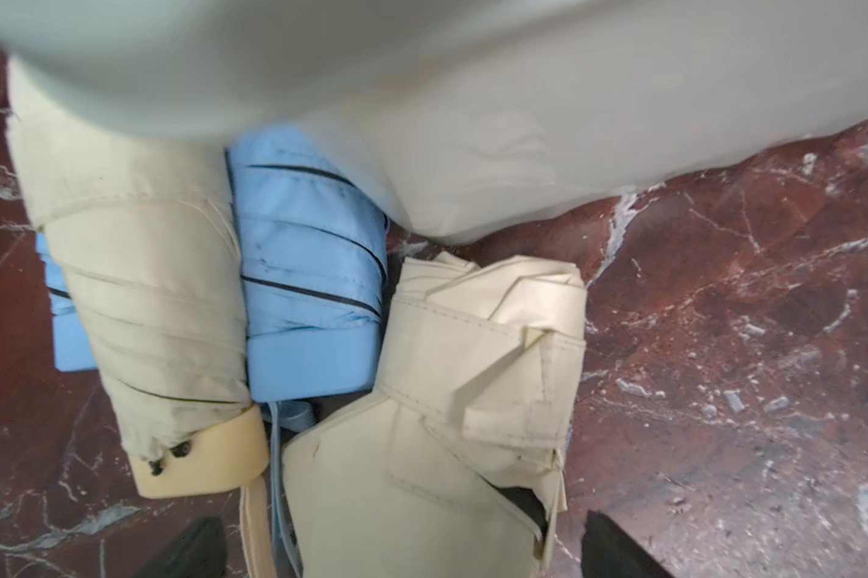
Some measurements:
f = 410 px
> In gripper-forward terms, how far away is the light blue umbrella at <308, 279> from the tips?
0.073 m along the approach axis.
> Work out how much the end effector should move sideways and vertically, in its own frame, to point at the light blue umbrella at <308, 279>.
Move 0.032 m left and 0.028 m up.
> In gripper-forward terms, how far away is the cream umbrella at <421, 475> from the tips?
0.021 m along the approach axis.
